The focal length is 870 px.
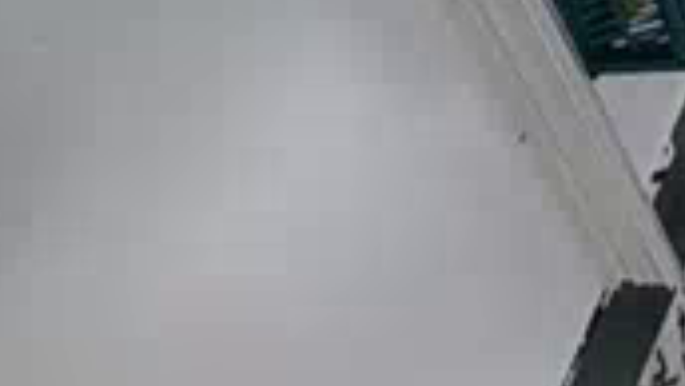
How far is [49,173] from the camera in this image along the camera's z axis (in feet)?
0.894

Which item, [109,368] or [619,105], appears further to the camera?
[619,105]

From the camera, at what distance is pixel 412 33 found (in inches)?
16.02

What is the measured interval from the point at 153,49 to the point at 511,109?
0.751 ft

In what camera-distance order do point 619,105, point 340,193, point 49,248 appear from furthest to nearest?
point 619,105 → point 340,193 → point 49,248

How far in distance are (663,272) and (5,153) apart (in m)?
0.416

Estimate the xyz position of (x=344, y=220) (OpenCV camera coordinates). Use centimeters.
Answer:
(0.0, 1.2, 38.0)

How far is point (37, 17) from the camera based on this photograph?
10.53 inches

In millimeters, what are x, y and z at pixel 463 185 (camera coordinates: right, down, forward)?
(59, -3, 444)

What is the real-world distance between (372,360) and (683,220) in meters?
2.361

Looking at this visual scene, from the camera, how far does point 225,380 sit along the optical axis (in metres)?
0.334

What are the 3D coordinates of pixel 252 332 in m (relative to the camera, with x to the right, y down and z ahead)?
(-0.037, 0.056, 0.343)

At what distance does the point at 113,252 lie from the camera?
29.2 cm

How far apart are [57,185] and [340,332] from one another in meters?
0.155

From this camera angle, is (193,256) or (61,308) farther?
(193,256)

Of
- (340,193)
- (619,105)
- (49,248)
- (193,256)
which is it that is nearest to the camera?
(49,248)

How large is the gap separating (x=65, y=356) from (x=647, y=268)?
0.386 meters

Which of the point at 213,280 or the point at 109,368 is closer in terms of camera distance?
the point at 109,368

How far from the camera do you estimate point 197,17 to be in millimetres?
315

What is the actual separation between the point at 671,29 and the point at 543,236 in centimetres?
12.7

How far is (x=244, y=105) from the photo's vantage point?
1.095ft

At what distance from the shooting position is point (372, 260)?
0.395 meters

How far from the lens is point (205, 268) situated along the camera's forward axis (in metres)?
0.322
